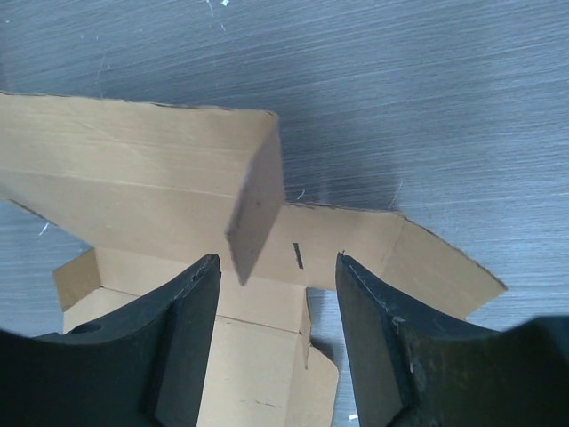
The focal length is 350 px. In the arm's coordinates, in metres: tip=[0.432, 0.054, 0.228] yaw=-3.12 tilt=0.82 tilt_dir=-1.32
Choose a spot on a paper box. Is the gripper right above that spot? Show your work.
Paper box: pixel (109, 160)
Where the gripper would land: (328, 218)
Offset right in the picture ≈ -0.104 m
Offset up in the picture ≈ 0.046 m
Picture right, in the arm's axes = (cos(yaw), sin(yaw)) = (cos(-3.12), sin(-3.12)) = (-1.000, -0.022)
Picture up, in the arm's axes = (-sin(yaw), cos(yaw)) = (0.022, -1.000)
Move = offset right × picture right + offset up × picture up = -0.104 × (-1.000, -0.022) + 0.046 × (0.022, -1.000) = (0.105, -0.044) m
New position = tip + move = (0.432, 0.054) + (0.105, -0.044) = (0.537, 0.010) m
Distance to move = √(0.105² + (-0.044)²) = 0.114 m
Lined up (within 0.02 m)? 0.114 ≥ 0.02, so no
